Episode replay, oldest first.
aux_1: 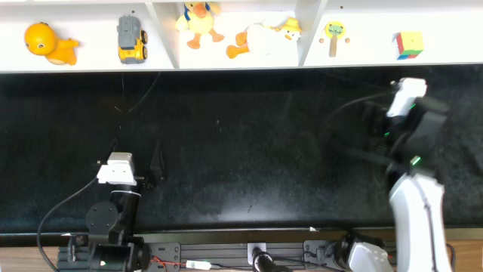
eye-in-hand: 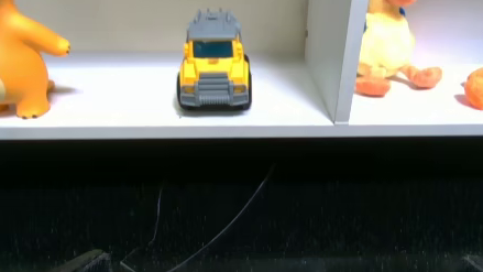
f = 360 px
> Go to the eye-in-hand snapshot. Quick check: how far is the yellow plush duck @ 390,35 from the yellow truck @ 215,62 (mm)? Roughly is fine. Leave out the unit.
173
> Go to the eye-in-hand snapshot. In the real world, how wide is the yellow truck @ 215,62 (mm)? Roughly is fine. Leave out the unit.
52
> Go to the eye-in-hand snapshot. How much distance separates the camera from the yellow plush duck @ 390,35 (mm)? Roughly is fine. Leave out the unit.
336
